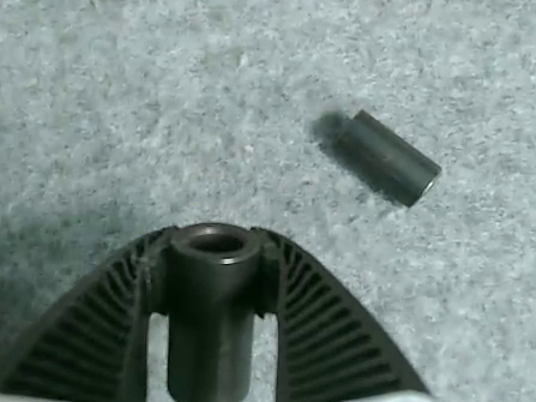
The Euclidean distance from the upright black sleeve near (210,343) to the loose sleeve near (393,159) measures 9.3 cm.
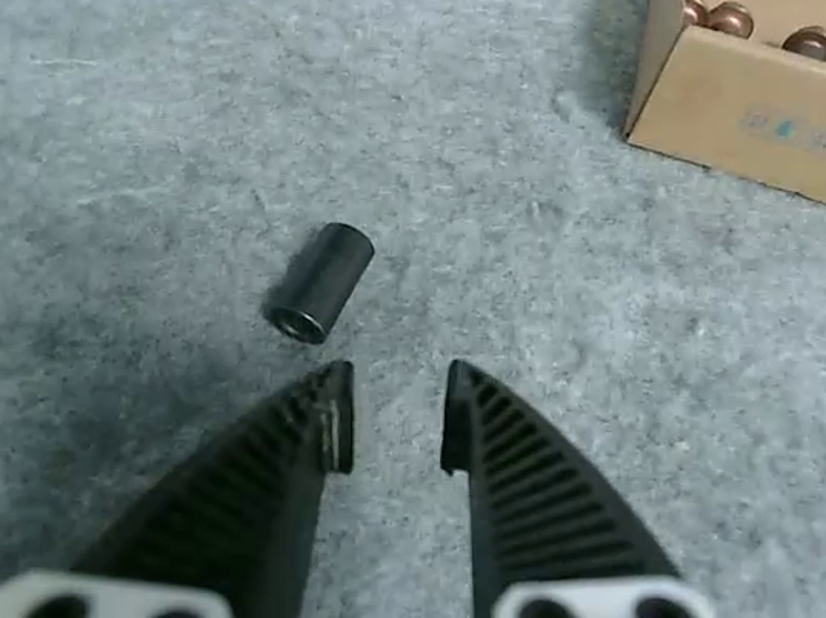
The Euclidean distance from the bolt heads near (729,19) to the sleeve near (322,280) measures 21.1 cm.
